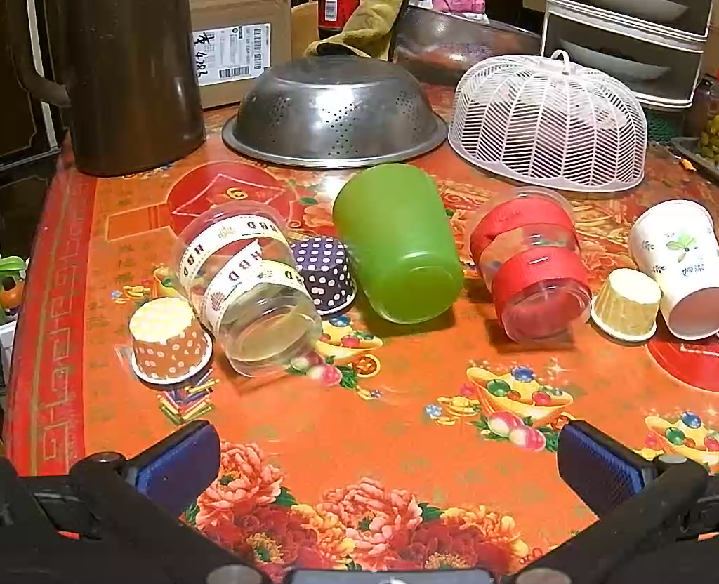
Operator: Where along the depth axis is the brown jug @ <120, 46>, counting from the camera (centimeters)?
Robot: 43.2 centimeters.
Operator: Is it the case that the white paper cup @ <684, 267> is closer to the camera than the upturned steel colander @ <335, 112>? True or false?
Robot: true
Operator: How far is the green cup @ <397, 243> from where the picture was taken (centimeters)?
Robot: It's 28.9 centimeters away.
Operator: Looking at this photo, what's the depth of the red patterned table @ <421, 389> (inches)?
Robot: Looks like 11.0 inches.
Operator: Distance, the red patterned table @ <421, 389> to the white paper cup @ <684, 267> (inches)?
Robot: I get 7.3 inches.
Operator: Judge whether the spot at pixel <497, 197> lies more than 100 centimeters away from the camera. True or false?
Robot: false
